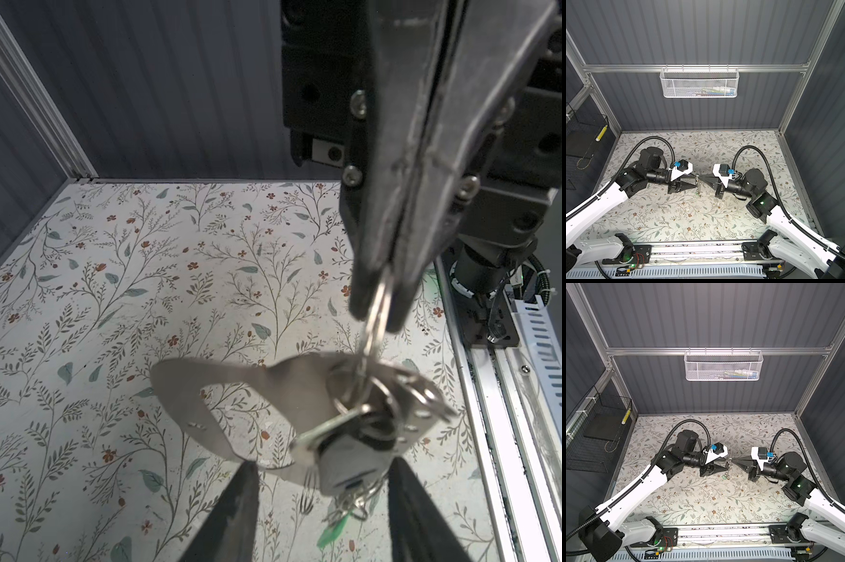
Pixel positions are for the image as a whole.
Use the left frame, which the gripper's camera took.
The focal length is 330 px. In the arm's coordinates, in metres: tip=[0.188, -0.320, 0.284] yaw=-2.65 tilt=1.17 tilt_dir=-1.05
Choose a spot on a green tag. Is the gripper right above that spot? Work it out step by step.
Green tag: at (333, 532)
Spot straight below the gripper: (318, 479)
Offset right in the picture ≈ -0.005 m (measured parallel to the ground, though from here the point appears right of the landing spot)
Offset up in the picture ≈ 0.013 m (measured parallel to the ground, though from here the point appears below the landing spot)
Picture right, in the arm's axes = (cos(yaw), sin(yaw)) = (cos(-2.65), sin(-2.65)) = (-0.882, -0.472)
Picture up, in the arm's axes = (-sin(yaw), cos(yaw)) = (0.472, -0.882)
Move = offset right × picture right + offset up × picture up = -0.005 × (-0.882, -0.472) + 0.013 × (0.472, -0.882) = (0.011, -0.009) m
New position = tip + move = (0.188, -0.320) + (0.011, -0.009) = (0.199, -0.329) m
Distance to move = √(0.011² + (-0.009)²) = 0.014 m
Lined up (within 0.02 m)? 0.014 < 0.02, so yes
